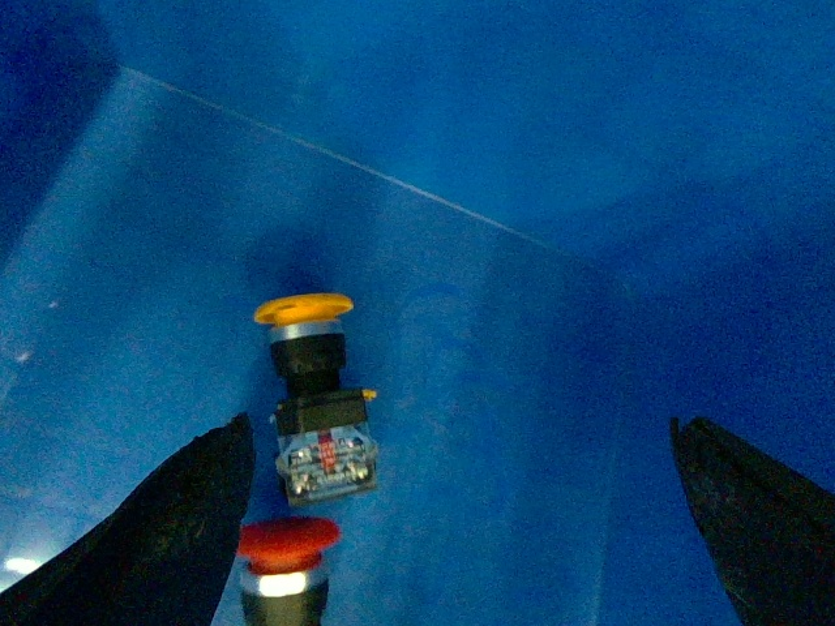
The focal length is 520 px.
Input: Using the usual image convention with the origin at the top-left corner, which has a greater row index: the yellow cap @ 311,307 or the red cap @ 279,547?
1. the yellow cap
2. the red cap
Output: 2.
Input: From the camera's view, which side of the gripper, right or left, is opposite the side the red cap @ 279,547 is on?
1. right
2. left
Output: 1.
